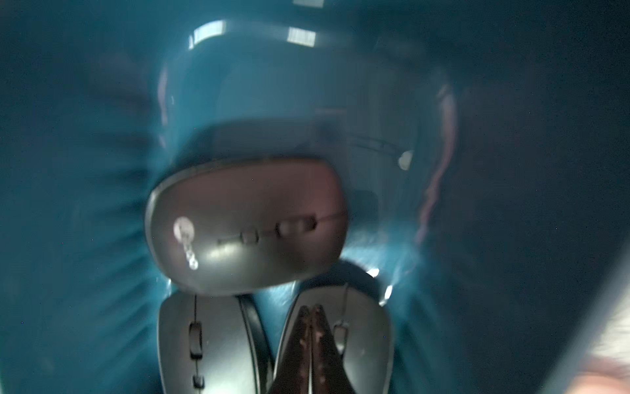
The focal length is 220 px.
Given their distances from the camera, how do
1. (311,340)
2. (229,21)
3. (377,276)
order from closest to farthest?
(311,340), (229,21), (377,276)

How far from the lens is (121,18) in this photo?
81 mm

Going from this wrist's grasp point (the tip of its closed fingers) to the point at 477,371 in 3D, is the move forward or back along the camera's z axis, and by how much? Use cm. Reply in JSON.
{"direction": "back", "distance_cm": 2.0}

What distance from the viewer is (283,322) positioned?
128 millimetres

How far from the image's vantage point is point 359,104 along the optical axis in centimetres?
10.0

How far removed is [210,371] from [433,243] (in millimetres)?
126

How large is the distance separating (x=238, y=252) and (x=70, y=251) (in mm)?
65

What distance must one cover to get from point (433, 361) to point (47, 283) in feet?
0.513

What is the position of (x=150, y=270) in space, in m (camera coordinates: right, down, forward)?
(-0.092, 0.041, 0.128)

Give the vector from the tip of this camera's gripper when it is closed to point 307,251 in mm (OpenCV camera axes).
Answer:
(-1, -27, 3)

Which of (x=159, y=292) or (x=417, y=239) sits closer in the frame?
(x=417, y=239)

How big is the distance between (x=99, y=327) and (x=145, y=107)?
0.102 metres

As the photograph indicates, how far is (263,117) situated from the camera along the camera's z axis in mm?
105

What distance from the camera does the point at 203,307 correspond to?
0.376ft

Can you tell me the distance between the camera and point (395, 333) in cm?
12.0

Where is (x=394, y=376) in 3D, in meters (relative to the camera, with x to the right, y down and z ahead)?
(0.045, 0.089, 0.116)

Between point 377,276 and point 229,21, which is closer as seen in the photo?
point 229,21

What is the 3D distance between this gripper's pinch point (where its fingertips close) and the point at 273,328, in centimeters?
4.7

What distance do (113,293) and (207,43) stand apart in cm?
12.2

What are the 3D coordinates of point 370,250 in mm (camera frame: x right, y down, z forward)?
(32, 27, 115)

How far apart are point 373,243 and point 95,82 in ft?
0.437

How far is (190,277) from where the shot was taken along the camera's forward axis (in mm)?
96

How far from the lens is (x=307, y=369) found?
0.216 ft

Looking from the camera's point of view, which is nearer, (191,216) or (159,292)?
(191,216)

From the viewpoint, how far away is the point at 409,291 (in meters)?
0.114

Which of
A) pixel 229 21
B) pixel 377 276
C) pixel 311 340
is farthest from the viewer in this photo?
pixel 377 276

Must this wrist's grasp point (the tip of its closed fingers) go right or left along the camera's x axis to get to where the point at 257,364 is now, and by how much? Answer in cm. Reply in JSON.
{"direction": "left", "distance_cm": 2.7}
